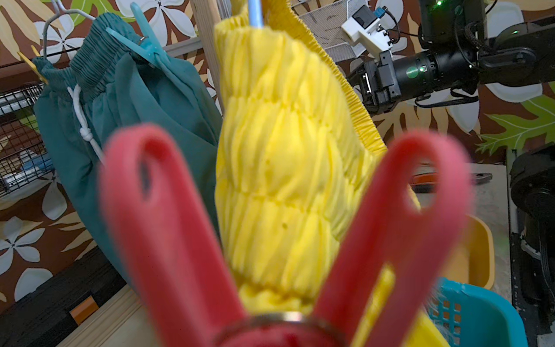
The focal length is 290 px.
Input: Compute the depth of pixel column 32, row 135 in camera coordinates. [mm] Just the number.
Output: 549
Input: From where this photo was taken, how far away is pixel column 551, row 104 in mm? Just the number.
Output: 601
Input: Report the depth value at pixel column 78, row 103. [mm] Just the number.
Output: 333
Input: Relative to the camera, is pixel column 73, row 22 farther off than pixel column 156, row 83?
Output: yes
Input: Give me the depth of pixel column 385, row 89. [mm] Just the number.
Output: 385
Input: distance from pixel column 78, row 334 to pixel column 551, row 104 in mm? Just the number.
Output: 961
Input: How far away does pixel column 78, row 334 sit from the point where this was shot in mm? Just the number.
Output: 486
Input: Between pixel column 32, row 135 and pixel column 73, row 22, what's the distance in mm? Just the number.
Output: 231
